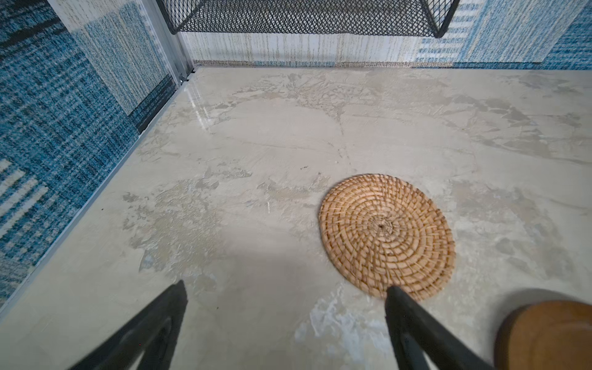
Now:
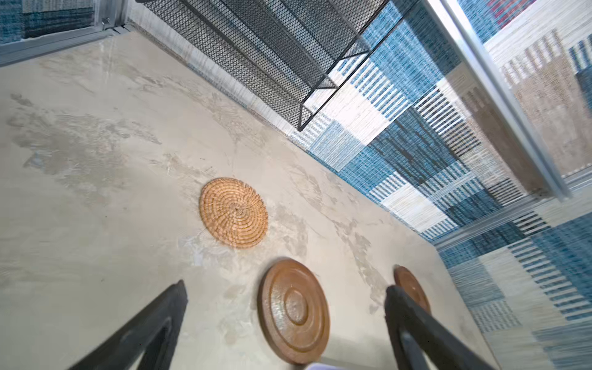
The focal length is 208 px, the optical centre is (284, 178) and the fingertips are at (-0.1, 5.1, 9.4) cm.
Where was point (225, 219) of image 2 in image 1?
[370, 252]
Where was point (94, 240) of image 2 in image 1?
[211, 351]
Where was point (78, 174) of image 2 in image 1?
[182, 258]
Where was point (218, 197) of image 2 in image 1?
[344, 218]
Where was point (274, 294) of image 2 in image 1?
out of view
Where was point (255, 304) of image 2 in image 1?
out of view
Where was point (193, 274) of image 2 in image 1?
out of view
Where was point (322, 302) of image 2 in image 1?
out of view
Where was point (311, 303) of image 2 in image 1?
out of view
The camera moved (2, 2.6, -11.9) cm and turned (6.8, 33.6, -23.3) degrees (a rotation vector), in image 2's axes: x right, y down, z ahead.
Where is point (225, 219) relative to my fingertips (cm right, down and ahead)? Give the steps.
Match in image 1: (370, 252)
Lens distortion: small
With the camera's turn undone = (370, 252) rotated by (-6.8, -33.6, 23.3) degrees = (205, 283)
Shift in y = 283 - 219 = 64 px
Pixels from centre = 283 - 178 = 105 px
Depth = (focal length * move down - pixels from centre * move ahead) / shift = (208 * 2.6 - 105 * (-11.9)) / 64 = (540.8 - (-1249.5)) / 64 = 1790.3 / 64 = 28.0 cm
Right of the camera: about -8.0 cm
Down from the camera: about 5.1 cm
Offset = (right, down, depth) - fingertips = (-8.0, 5.1, 28.0) - (-0.1, 5.1, 9.4) = (-7.9, 0.0, 18.6) cm
Between the fingers? no
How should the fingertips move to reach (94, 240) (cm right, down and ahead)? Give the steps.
Match in image 1: (211, 351)
Lens distortion: small
With the camera's turn undone = (211, 351) rotated by (-6.8, -33.6, 23.3) degrees = (-213, 453)
Shift in x = -213 - 94 = -307 px
Pixels from centre = -213 - 284 = -497 px
Depth = (focal length * move right - pixels from centre * move ahead) / shift = (208 * 2 - (-497) * (-11.9)) / (-307) = (416 - 5914.3) / (-307) = -5498.3 / (-307) = 17.9 cm
Right of the camera: about -16.4 cm
Down from the camera: about 5.0 cm
Offset = (right, down, depth) - fingertips = (-16.4, 5.0, 17.9) - (-0.1, 5.1, 9.4) = (-16.3, -0.1, 8.5) cm
Between the fingers? no
